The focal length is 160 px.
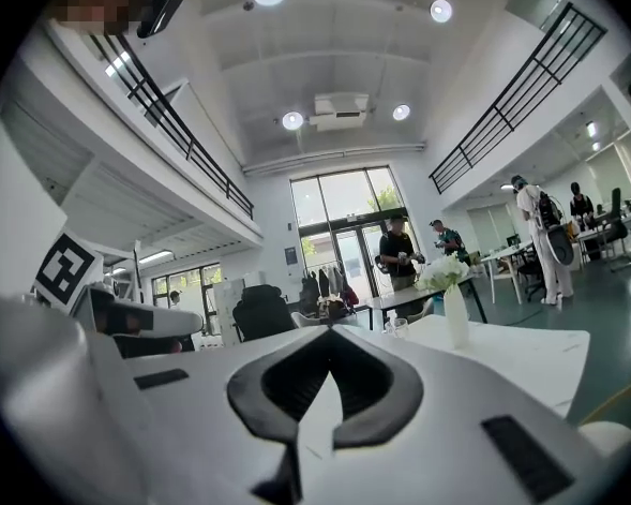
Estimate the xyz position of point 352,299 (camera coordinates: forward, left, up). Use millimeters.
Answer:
(3796, -904, -1159)

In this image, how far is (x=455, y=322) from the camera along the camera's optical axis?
36.7cm

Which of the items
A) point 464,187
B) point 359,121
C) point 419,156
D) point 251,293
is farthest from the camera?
point 419,156

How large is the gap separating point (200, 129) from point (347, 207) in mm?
4035

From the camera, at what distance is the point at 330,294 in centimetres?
385.3

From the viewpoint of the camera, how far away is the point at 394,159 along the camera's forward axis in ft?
14.54

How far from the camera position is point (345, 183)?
4.74 metres

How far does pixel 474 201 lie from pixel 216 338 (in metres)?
8.91

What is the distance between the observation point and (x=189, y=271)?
4.53 meters

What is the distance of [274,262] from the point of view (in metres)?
4.18

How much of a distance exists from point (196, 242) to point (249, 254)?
1.37m

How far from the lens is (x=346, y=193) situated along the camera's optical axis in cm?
466.7

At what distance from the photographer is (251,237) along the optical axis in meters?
3.61

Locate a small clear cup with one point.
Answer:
(395,325)

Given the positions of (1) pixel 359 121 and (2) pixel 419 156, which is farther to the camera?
(2) pixel 419 156

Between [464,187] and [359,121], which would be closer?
[464,187]

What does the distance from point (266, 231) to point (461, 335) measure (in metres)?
4.46

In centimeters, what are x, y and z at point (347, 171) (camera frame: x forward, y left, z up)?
(477.2, -99.9, 261.9)
